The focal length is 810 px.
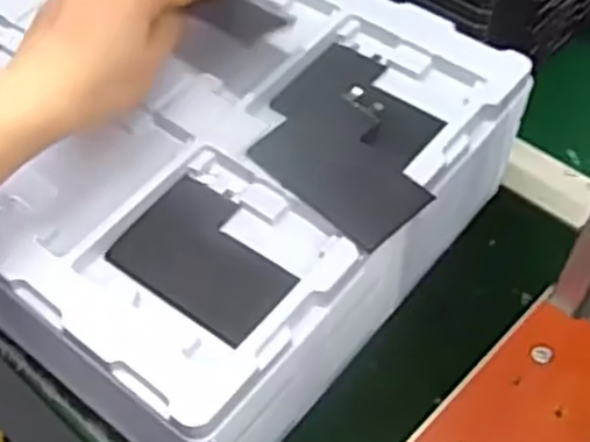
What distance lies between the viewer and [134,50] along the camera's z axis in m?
0.40

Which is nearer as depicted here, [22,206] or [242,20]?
[22,206]

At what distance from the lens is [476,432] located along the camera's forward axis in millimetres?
332

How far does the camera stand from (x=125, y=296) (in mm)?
384

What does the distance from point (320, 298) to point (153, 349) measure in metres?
0.08

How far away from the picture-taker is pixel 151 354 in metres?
0.36

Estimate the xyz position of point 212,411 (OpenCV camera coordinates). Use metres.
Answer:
(-0.036, 0.082, 0.344)

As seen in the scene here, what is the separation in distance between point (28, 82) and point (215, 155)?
10.4 centimetres

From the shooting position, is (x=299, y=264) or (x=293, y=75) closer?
(x=299, y=264)

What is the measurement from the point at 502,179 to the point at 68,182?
0.27m

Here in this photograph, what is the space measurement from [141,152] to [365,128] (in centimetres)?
12.1

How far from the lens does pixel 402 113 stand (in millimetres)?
442

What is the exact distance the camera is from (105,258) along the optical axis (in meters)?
0.40

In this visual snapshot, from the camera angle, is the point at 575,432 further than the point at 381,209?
No

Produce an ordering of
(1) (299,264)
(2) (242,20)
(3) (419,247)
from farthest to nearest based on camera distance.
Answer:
(2) (242,20) → (3) (419,247) → (1) (299,264)

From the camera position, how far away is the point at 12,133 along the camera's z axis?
359 mm

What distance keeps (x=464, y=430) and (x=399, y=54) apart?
0.23 meters

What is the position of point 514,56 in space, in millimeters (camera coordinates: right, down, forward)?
(121, -91, 462)

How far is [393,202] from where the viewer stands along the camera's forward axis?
0.40m

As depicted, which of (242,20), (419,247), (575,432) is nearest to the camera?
(575,432)

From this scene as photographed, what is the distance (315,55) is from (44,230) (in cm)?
18.4

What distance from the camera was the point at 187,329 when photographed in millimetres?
372

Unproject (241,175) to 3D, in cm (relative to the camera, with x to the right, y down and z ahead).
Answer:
(-2.8, -2.4, 42.2)
